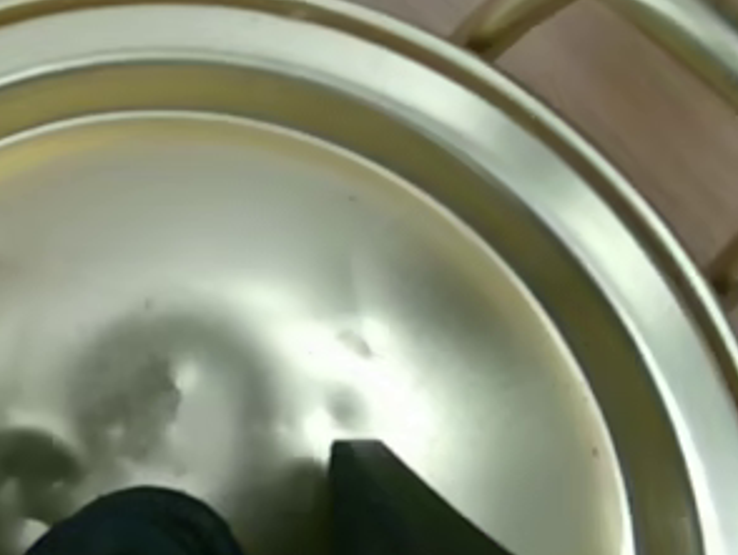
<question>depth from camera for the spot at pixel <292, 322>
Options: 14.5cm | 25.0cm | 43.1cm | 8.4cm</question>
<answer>14.5cm</answer>
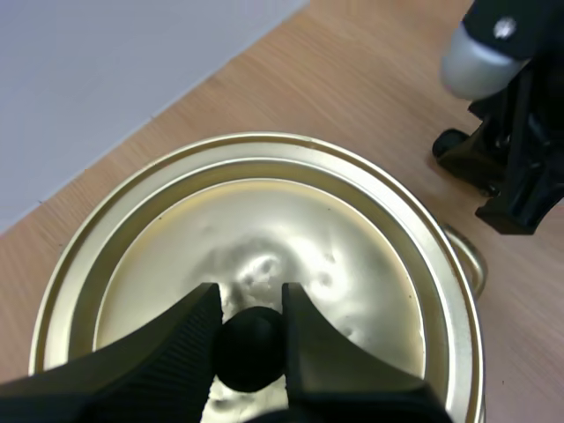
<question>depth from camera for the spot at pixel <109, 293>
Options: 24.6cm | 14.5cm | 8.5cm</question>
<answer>14.5cm</answer>
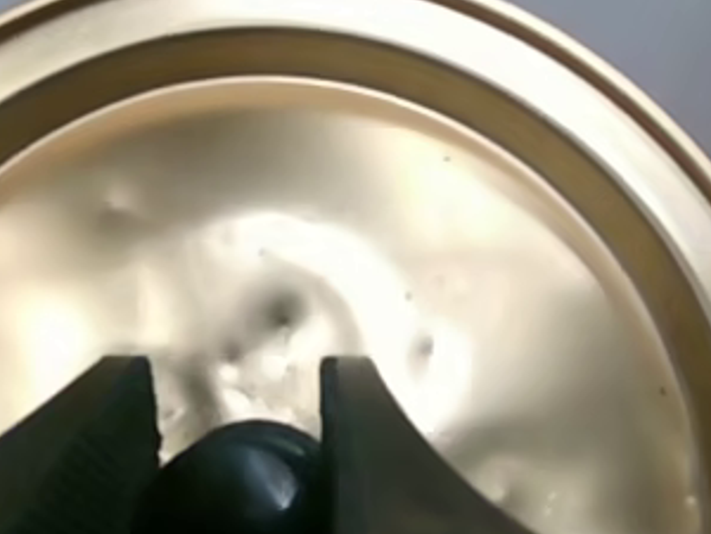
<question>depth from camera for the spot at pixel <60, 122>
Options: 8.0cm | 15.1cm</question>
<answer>15.1cm</answer>
